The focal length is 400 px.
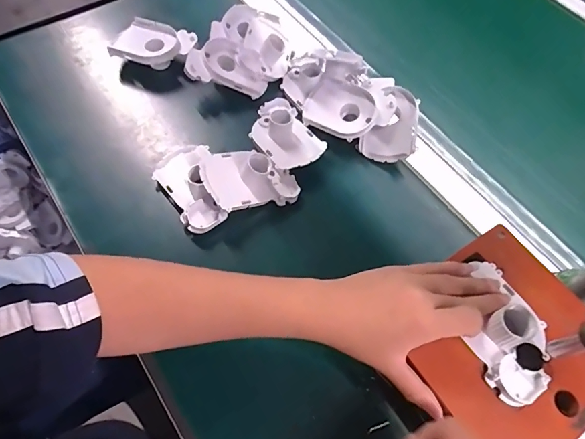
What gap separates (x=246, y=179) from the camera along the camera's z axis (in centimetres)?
40.9

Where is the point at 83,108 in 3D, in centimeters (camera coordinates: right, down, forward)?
(-25.2, -13.4, 48.8)

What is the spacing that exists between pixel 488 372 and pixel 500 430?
38mm

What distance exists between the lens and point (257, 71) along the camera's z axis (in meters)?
0.491

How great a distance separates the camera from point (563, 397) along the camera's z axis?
29.6 cm

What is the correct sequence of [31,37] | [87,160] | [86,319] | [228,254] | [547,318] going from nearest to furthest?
[86,319]
[547,318]
[228,254]
[87,160]
[31,37]

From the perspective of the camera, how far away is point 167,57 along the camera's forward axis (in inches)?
19.31

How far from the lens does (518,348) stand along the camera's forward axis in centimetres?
30.7

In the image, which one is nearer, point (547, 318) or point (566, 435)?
point (566, 435)

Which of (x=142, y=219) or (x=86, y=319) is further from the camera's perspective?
(x=142, y=219)

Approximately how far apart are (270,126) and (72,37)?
29.2cm

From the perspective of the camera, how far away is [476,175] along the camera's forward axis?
47.5cm

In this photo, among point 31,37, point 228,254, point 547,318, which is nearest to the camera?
point 547,318

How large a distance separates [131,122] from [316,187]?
0.232 metres

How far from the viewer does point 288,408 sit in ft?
1.128

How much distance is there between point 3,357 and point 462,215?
1.416ft

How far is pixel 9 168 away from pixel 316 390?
666mm

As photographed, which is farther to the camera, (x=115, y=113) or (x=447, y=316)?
(x=115, y=113)

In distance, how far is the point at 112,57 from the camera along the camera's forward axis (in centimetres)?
50.3

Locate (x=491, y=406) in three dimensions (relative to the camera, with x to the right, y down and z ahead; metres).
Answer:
(0.142, 0.133, 0.289)

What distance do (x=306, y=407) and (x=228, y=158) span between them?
0.823ft

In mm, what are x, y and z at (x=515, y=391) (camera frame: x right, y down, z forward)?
(161, 124, 293)

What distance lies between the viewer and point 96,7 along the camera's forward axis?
55.1 centimetres
